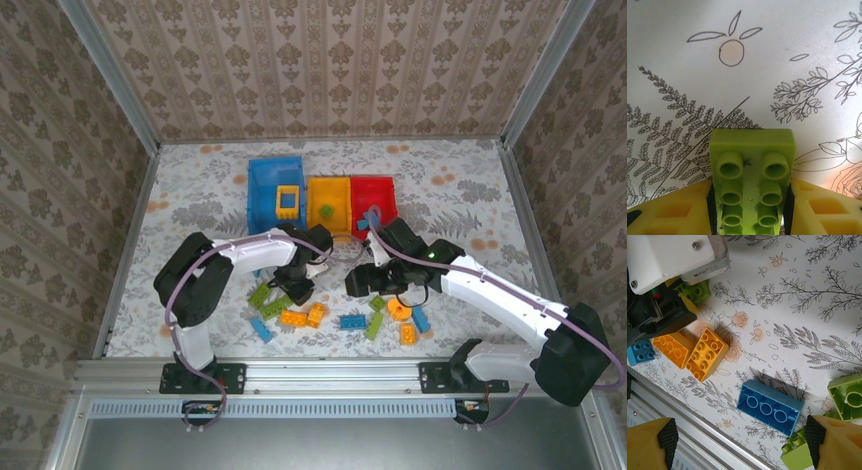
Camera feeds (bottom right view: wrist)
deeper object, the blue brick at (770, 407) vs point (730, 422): point (730, 422)
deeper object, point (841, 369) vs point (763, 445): point (763, 445)
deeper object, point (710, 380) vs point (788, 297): point (710, 380)
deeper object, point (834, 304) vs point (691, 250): point (834, 304)
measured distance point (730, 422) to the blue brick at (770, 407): 8cm
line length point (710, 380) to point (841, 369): 16cm
